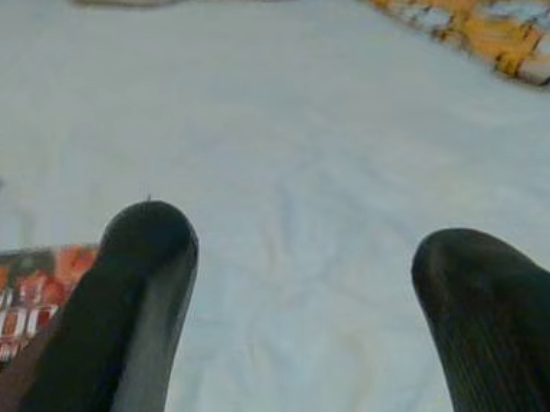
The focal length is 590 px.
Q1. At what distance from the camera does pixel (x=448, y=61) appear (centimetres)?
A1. 83

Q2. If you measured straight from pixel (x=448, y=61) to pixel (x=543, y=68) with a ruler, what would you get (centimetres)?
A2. 13

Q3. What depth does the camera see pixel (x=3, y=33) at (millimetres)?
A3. 857

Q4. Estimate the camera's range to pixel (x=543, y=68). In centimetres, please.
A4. 75

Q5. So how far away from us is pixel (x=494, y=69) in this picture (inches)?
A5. 32

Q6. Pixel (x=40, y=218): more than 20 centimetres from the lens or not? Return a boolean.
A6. True

